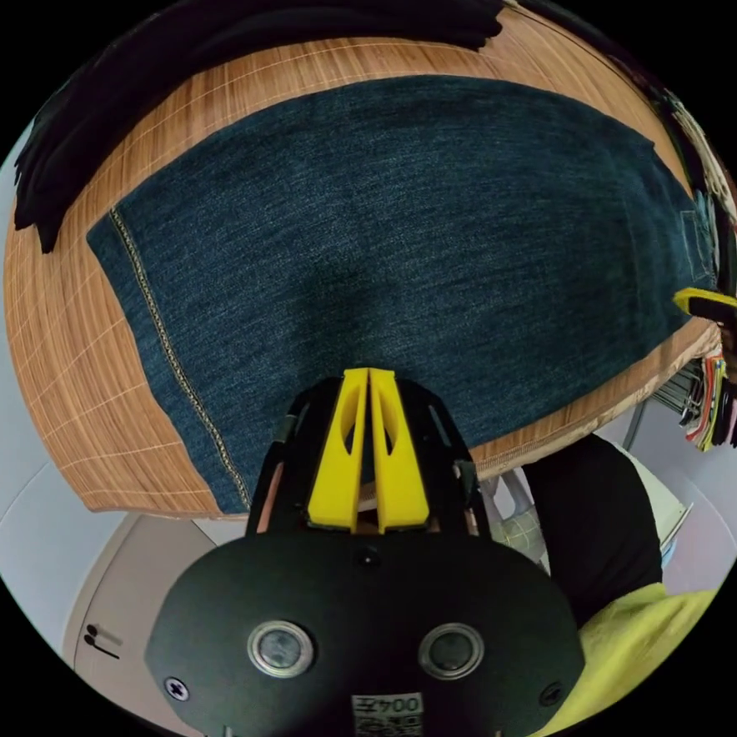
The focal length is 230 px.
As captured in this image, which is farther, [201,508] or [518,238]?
[201,508]

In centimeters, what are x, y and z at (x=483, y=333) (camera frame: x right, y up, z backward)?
(9.8, 3.1, -18.6)

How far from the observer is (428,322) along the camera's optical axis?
0.184 meters

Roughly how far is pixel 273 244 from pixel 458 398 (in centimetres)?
20.1

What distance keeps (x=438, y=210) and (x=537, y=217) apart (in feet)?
0.326

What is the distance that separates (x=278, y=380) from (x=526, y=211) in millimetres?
268

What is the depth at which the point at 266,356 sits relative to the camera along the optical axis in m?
0.188

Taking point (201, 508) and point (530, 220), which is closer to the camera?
point (530, 220)

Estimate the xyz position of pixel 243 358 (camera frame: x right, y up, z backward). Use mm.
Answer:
(-106, 10, -185)

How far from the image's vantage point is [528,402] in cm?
20.1

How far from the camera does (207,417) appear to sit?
7.56 inches

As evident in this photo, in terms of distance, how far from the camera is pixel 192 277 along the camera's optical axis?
0.514ft

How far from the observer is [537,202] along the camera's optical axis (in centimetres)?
15.2

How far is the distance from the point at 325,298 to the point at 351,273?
0.028m

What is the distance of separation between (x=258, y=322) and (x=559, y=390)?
297 millimetres

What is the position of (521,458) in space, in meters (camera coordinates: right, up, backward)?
(0.189, -0.109, -0.242)

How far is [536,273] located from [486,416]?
0.462 ft

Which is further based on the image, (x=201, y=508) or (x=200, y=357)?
(x=201, y=508)

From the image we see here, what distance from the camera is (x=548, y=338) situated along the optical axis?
187 mm

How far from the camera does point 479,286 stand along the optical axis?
0.176 metres

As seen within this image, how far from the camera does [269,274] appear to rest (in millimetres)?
168
